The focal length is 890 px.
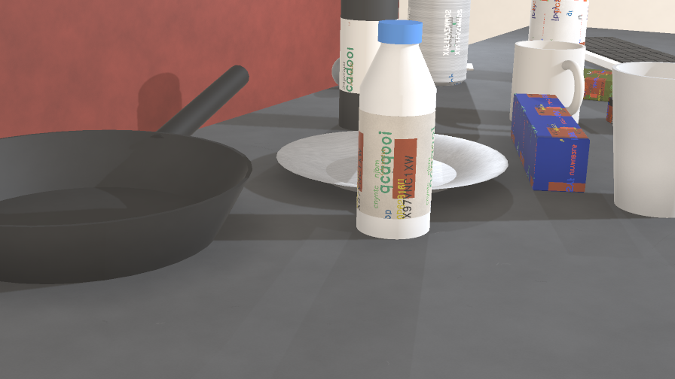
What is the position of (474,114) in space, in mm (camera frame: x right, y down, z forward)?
(157, -86, 1027)

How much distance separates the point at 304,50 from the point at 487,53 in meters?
0.41

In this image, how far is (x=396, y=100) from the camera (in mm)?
595

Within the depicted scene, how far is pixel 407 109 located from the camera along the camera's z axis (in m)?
0.60

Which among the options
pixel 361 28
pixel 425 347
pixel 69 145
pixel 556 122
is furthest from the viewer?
pixel 361 28

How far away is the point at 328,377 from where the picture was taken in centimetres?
43.5

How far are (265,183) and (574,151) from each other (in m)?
0.26

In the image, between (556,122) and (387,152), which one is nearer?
(387,152)

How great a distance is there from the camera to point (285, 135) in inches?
35.92

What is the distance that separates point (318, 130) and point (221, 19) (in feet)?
2.06

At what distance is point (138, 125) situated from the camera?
135.6 cm

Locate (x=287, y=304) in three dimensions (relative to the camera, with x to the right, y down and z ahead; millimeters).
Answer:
(-29, 67, 516)

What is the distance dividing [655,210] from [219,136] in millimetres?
432

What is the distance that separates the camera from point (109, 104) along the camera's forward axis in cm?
129.4

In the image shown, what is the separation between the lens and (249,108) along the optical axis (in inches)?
63.62

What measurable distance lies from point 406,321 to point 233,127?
19.33 inches

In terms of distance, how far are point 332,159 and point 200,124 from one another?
12.3 cm

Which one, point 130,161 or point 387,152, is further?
point 130,161

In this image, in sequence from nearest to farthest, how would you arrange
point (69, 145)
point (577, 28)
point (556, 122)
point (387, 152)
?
1. point (387, 152)
2. point (69, 145)
3. point (556, 122)
4. point (577, 28)

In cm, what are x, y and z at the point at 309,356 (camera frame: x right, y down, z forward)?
(-1.4, 8.6, 45.5)

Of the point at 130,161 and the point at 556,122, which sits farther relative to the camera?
the point at 556,122

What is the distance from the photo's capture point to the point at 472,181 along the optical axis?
2.328 feet

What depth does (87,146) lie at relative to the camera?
723 mm
